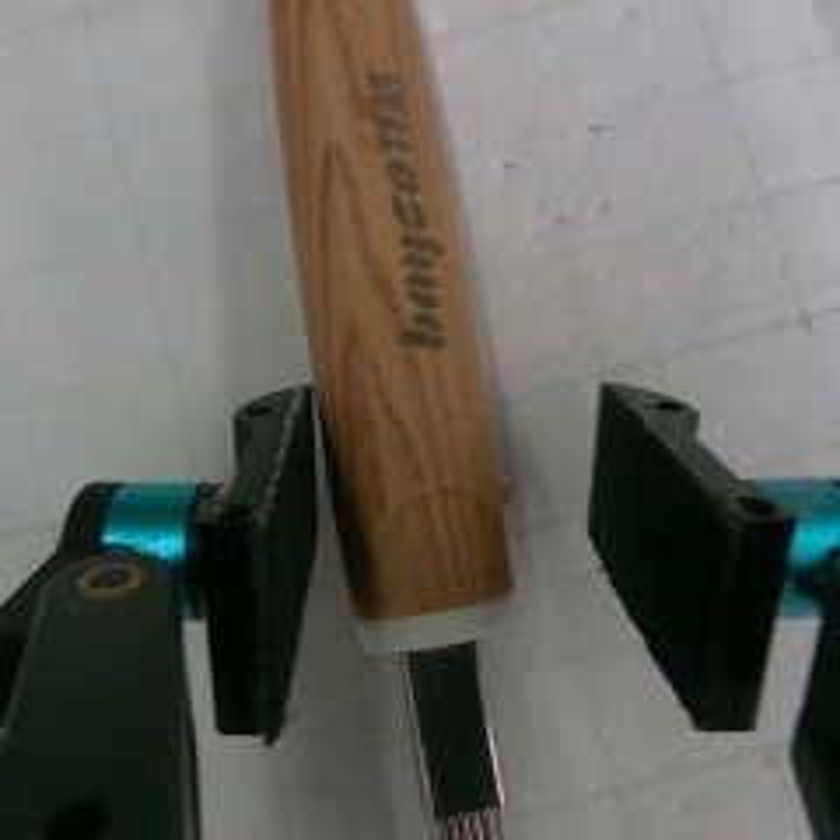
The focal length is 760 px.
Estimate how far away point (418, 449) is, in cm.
8.9
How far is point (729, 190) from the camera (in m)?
0.116
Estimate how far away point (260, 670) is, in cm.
7.1
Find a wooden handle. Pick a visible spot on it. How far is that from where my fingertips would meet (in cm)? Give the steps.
Where the fingertips would meet: pixel (437, 463), depth ≈ 11.2 cm
Wooden handle: pixel (411, 460), depth ≈ 8.9 cm
Ahead = object depth − fingertip depth = 8.9 − 11.2 = -2.3 cm
Right of the fingertips ≈ -0.5 cm
Down from the fingertips ≈ -0.2 cm
Distance = √(ahead² + right² + down²) = √((-2.3)² + (-0.5)² + (-0.2)²) = 2.4 cm
